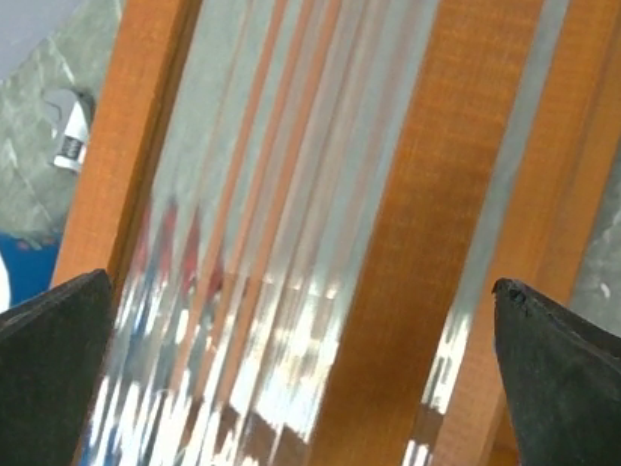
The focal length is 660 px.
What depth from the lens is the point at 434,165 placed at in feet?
0.42

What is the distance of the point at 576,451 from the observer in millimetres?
99

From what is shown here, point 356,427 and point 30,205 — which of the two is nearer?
point 356,427

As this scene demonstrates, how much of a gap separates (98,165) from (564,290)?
0.26m

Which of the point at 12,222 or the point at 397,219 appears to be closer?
the point at 397,219

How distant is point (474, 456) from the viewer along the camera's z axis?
0.25 m

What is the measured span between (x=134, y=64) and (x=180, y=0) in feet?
0.07

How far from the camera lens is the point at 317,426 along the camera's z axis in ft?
0.46

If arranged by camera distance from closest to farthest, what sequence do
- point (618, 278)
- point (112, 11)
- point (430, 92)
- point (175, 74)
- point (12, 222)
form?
point (430, 92) → point (175, 74) → point (618, 278) → point (112, 11) → point (12, 222)

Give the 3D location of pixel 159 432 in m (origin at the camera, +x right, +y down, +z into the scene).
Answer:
(-0.038, 0.049, 0.165)

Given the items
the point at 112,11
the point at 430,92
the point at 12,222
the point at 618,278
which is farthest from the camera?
the point at 12,222

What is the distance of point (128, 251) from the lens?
0.558ft

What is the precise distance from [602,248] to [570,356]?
312 millimetres

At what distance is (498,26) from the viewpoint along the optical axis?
0.411ft

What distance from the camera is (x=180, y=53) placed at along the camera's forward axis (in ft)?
0.54

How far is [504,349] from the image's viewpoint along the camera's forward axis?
5.40 inches

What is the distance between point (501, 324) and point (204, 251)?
0.07 m

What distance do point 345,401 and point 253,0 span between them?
96 millimetres

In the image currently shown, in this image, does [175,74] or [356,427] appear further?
[175,74]

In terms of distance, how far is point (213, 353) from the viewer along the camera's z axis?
15.9 cm

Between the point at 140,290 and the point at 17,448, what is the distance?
0.213 ft

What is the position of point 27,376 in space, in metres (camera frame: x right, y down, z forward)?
(-0.047, 0.024, 0.110)

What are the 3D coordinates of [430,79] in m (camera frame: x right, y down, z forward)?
(0.024, -0.031, 0.129)
